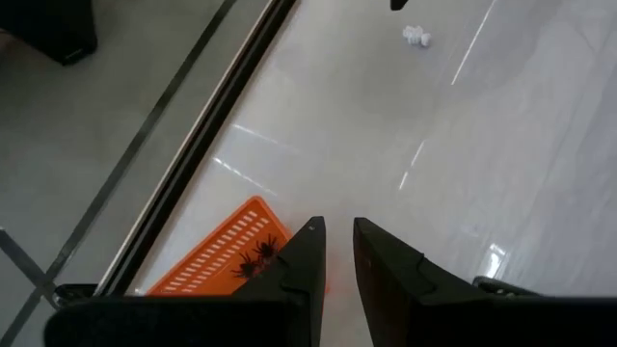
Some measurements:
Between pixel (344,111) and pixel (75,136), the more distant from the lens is pixel (75,136).
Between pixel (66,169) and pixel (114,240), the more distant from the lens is pixel (66,169).
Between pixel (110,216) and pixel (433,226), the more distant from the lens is pixel (110,216).
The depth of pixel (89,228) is 1.52 metres.
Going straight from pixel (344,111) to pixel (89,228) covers 1.64 metres.
